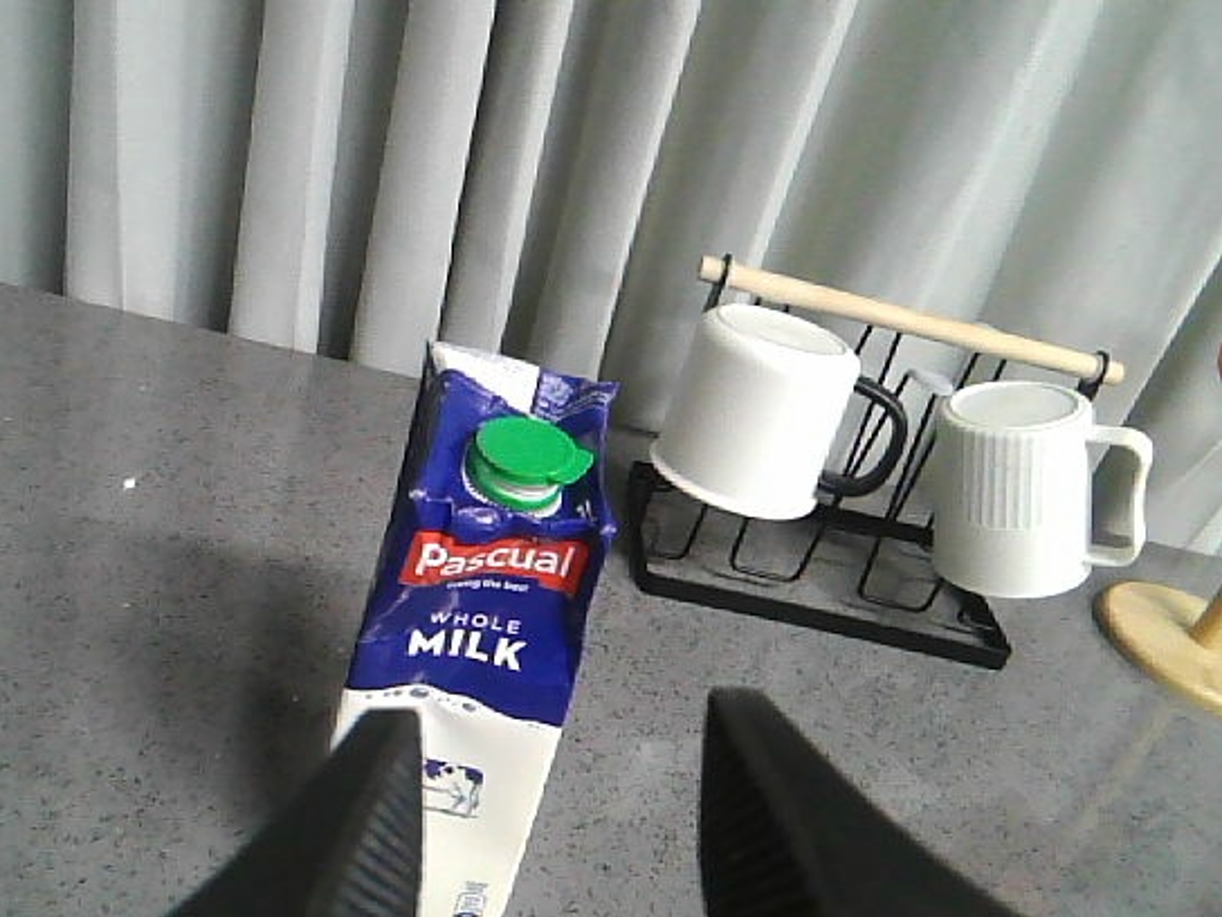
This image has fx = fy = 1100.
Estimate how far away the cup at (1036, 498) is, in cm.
59.1
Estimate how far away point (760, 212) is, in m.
0.73
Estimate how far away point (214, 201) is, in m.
0.73
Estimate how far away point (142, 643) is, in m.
0.48
